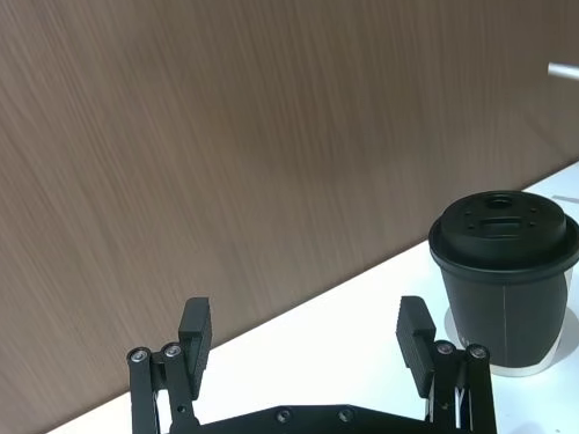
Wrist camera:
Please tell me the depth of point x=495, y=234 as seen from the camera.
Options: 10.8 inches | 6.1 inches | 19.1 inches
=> 10.8 inches
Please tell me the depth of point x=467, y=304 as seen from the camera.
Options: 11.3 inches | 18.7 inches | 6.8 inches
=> 11.3 inches
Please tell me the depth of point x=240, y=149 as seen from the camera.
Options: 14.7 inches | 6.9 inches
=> 14.7 inches
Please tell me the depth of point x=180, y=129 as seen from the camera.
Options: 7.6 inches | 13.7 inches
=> 13.7 inches
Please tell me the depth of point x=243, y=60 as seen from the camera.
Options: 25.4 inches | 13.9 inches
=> 13.9 inches
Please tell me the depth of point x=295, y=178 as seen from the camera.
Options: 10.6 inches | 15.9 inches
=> 15.9 inches
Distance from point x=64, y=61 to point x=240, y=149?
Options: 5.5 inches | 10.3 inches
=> 5.5 inches
